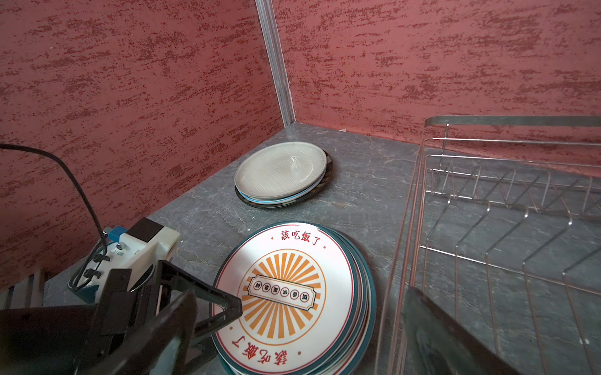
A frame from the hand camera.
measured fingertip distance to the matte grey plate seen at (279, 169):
40cm.
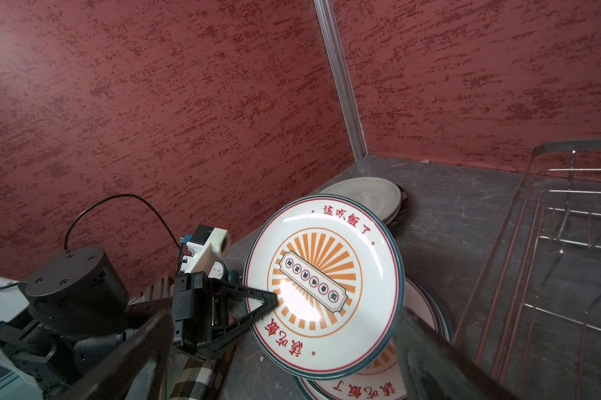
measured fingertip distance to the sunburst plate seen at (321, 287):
17cm.
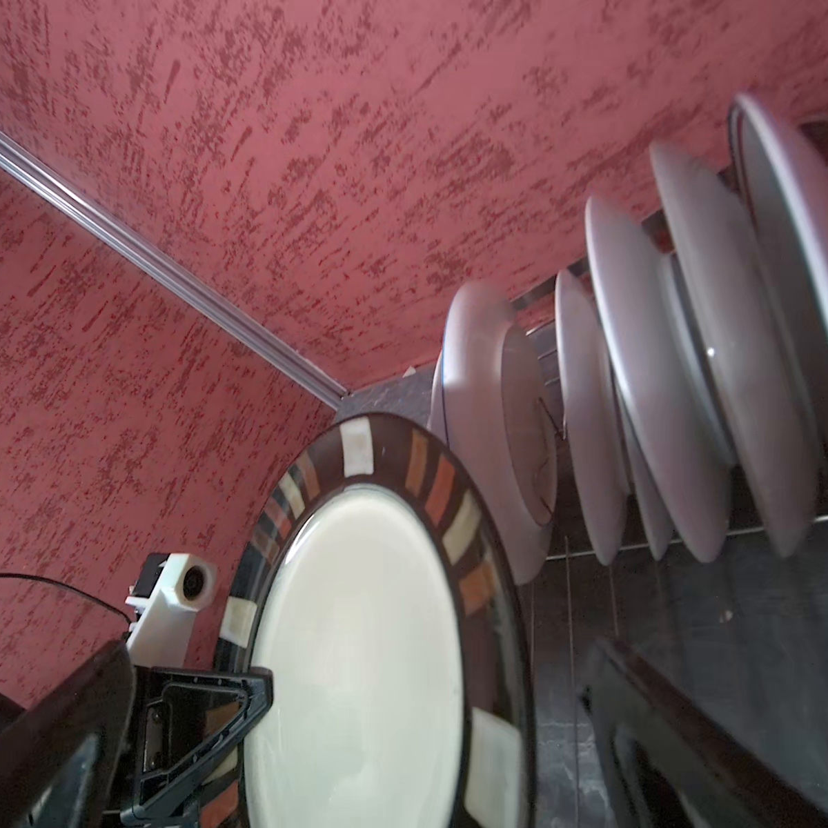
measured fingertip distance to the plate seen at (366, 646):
12cm.
